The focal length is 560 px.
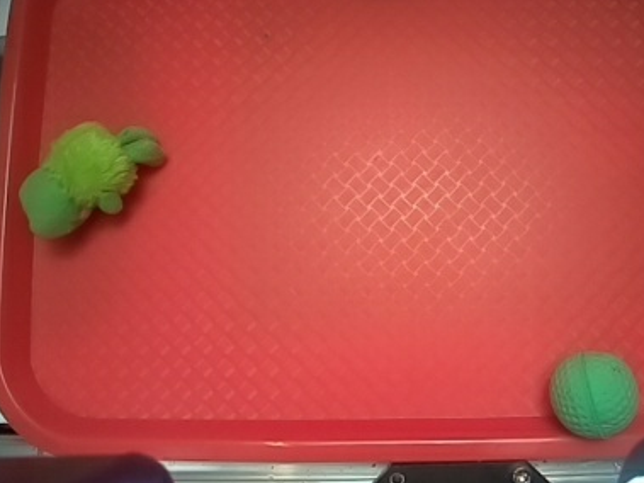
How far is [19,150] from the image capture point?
0.33 meters

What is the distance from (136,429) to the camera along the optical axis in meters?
0.29

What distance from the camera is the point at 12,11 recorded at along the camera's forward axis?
1.115 feet

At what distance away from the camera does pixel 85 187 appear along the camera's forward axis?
30.2 centimetres

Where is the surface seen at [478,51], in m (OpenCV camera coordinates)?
(0.086, -0.106, 0.311)

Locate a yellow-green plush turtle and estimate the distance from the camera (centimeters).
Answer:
(82,177), 30.2 centimeters

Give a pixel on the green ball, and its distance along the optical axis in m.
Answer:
(595, 393), 0.244 m

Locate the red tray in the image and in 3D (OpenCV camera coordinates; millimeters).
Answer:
(376, 194), at (29, -26, 306)

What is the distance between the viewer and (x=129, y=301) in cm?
31.0

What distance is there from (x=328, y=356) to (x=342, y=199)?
8.4 cm

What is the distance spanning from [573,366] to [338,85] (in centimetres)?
19.4

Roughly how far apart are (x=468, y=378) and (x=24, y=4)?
1.081 ft

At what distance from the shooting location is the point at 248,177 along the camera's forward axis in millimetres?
315

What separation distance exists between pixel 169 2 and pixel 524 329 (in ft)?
0.89

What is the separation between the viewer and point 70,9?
1.137ft

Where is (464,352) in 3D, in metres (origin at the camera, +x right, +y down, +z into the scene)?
(0.074, 0.058, 0.284)

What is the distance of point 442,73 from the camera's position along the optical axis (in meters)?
0.31
